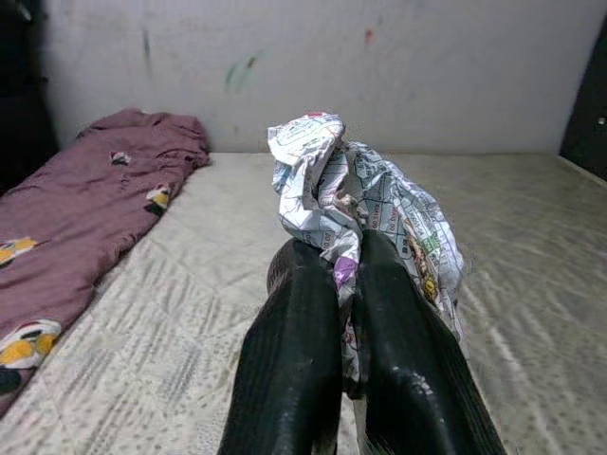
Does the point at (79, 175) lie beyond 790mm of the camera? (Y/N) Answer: Y
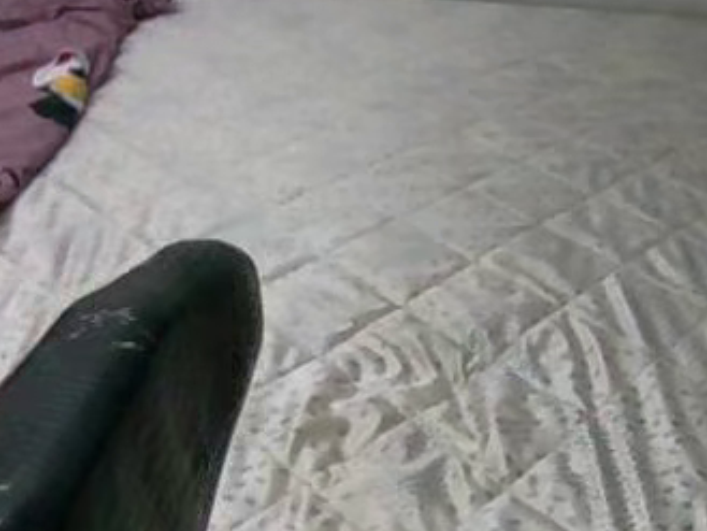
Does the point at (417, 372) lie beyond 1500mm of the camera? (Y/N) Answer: N
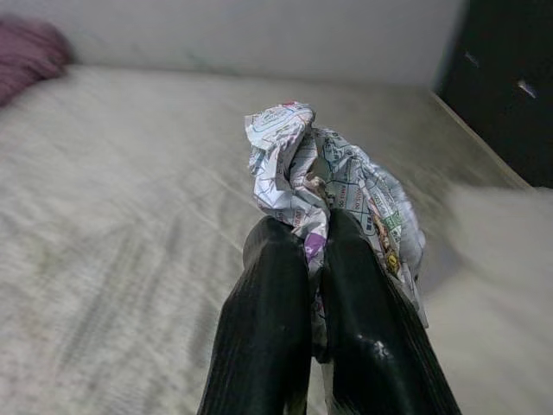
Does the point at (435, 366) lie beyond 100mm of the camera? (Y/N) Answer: N
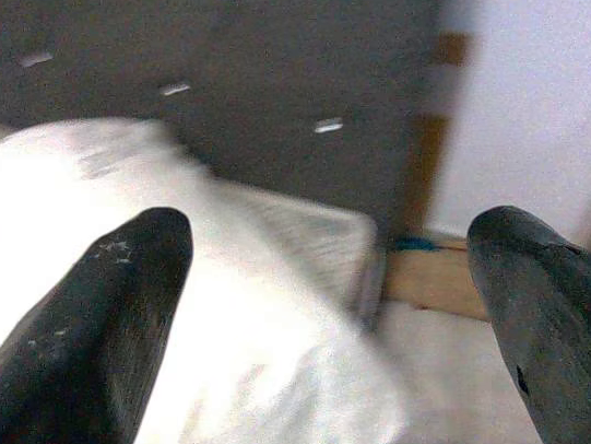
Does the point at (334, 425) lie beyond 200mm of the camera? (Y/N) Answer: Y
